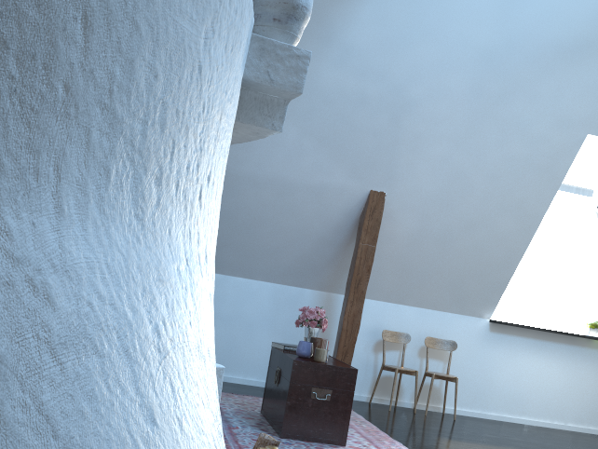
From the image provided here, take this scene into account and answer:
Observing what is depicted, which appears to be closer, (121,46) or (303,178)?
(121,46)

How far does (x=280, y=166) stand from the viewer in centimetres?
686

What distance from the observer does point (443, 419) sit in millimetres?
7349

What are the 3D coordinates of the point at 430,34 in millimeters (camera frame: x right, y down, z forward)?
(992, -1433, 6185)

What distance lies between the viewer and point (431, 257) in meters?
7.51

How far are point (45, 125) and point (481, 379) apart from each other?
23.7 ft

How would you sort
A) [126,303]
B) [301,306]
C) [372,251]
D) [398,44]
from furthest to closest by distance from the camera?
[301,306] > [372,251] > [398,44] > [126,303]

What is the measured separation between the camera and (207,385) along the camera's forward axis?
164cm

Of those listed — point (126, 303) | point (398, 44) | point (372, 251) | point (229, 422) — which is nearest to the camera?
point (126, 303)

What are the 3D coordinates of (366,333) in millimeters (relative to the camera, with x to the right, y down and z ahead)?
(638, 1032, 7773)

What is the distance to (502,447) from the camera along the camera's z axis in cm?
625

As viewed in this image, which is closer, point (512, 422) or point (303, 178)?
point (303, 178)

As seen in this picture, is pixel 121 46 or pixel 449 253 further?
pixel 449 253

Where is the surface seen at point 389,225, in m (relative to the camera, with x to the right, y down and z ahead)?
(0.80, 0.01, 7.27)

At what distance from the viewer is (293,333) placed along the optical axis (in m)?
7.65

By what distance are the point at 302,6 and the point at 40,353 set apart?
4.99ft

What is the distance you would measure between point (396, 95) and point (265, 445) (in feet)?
13.7

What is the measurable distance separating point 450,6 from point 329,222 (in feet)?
7.04

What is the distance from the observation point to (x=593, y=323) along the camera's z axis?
816 cm

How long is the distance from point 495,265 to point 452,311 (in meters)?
0.66

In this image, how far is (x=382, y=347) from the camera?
7796mm

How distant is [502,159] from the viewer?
6.88 metres

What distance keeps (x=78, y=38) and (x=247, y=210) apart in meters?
5.81
